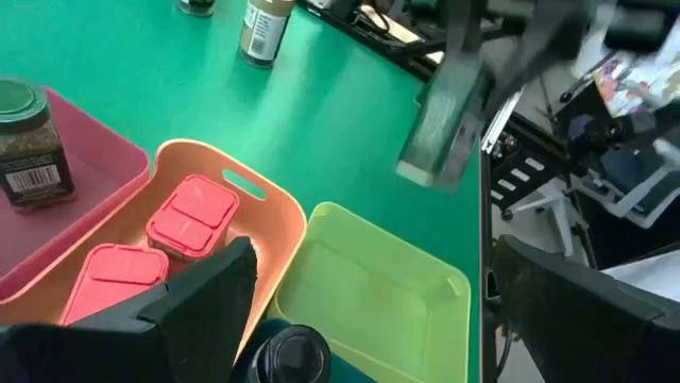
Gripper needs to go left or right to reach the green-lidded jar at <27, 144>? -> Pretty sure it's left.
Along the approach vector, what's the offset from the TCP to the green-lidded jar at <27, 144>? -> Looks like 136 millimeters.
